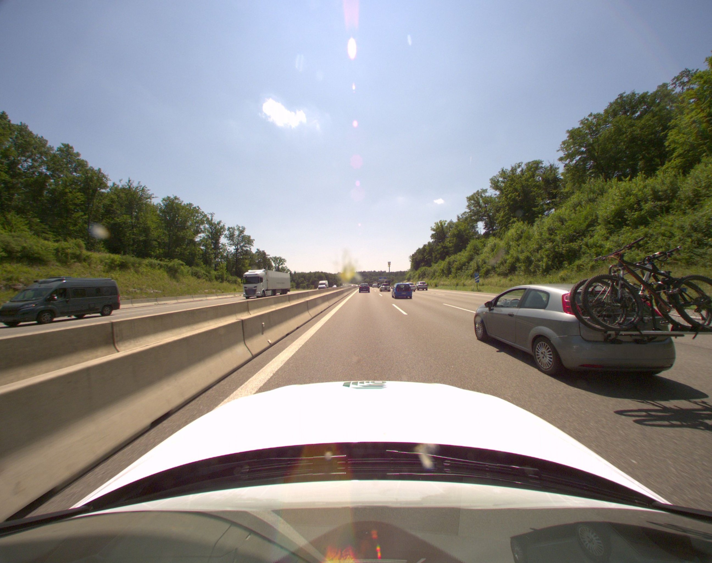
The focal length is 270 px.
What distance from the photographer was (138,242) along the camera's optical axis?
58.5 metres

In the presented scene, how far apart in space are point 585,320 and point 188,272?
203ft

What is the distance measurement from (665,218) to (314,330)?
2970 centimetres

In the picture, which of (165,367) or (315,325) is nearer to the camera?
(165,367)

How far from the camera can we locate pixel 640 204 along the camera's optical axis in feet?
81.1

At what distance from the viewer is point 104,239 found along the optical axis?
170ft

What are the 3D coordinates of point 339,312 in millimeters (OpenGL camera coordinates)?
(-1139, -1683, -14120)

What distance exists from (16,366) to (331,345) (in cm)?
500

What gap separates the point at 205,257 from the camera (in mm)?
75553

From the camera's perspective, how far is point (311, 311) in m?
12.0

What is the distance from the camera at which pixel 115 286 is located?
1911 centimetres

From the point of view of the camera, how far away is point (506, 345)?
218 inches

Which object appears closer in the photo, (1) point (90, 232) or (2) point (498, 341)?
(2) point (498, 341)

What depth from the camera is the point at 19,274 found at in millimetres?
26523

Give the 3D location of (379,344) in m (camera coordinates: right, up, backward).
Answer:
(0.45, -1.57, -6.55)

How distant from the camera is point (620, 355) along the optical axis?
3.06 m

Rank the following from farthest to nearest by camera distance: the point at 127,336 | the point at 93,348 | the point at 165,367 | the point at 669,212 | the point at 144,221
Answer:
the point at 144,221, the point at 669,212, the point at 127,336, the point at 93,348, the point at 165,367

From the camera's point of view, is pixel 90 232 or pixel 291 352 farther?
pixel 90 232

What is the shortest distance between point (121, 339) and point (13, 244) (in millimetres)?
38618

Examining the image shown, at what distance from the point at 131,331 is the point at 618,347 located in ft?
27.0

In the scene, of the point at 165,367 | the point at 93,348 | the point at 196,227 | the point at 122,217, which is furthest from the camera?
the point at 196,227

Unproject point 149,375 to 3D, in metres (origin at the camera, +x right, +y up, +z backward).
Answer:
(-2.43, -1.08, -3.06)

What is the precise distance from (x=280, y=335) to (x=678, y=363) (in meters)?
7.20
